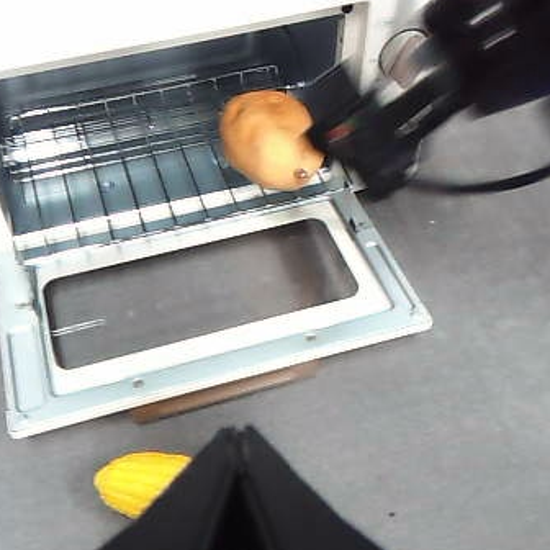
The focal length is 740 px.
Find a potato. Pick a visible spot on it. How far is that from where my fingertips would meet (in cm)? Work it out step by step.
Where the fingertips would meet: at (242, 479), depth ≈ 12.3 cm
Potato: at (265, 123), depth ≈ 49.3 cm
Ahead = object depth - fingertip depth = 49.3 - 12.3 = 37.0 cm
Right of the fingertips ≈ 1.9 cm
Down from the fingertips ≈ -14.7 cm
Distance = sqrt(ahead^2 + right^2 + down^2) = sqrt(37.0^2 + 1.9^2 + (-14.7)^2) = 39.9 cm
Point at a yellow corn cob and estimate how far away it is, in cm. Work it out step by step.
Pixel: (135, 478)
Edge pixels: (107, 504), (159, 452)
Apparent span = sqrt((159 - 107)^2 + (504 - 452)^2) = 74 px
Actual span ≈ 4.5 cm
Depth = focal length * actual span / apparent span = 740 * 4.5 / 74 = 45.0 cm
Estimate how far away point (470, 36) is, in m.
0.352
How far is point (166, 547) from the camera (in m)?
0.088
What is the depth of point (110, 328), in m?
0.569
